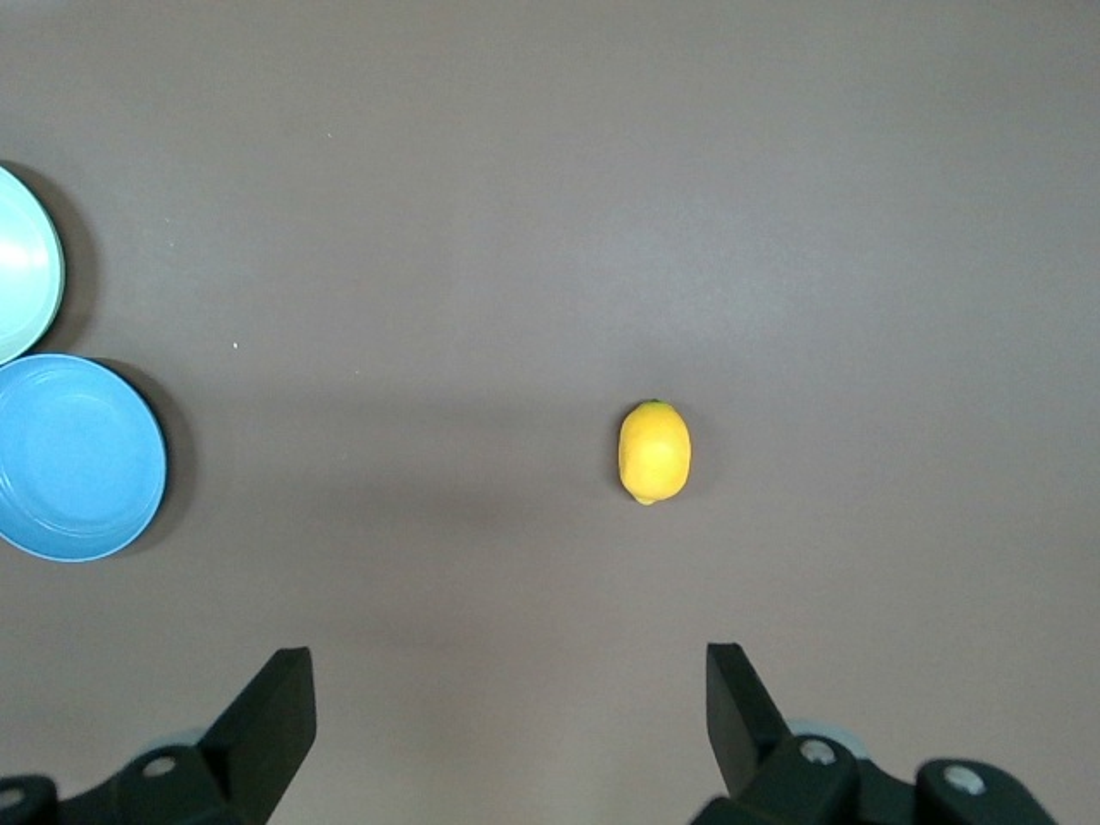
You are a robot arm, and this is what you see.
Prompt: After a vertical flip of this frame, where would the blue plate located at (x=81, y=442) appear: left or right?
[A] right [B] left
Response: B

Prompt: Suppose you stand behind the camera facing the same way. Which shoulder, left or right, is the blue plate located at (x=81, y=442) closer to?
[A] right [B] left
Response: B

